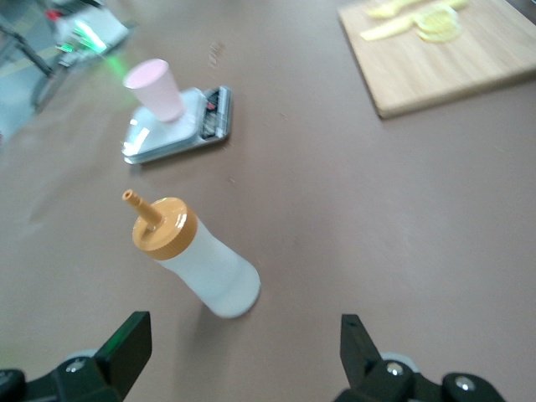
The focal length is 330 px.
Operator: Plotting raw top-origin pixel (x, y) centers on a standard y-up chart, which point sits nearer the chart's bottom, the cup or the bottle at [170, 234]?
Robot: the cup
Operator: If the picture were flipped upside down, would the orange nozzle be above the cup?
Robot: yes
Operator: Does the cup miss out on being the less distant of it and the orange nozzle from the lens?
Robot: yes
